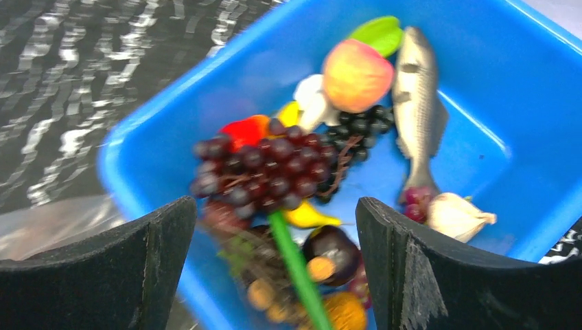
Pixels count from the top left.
**Sideways distance, fingertips to the blue bin @ (x=506, y=161)?**
Right by 26.6 centimeters

**Sideways distance, fingertips to the garlic bulb @ (x=455, y=218)?**
Right by 15.7 centimeters

**Sideways distance, fingertips to the grey toy fish @ (x=421, y=115)?**
Right by 16.2 centimeters

**What's the along-axis gap between the gripper tips and the grey toy fish @ (x=421, y=115)?**
18.2 centimeters

**From the camera, how far is the garlic bulb @ (x=455, y=218)?**
26.6 centimeters

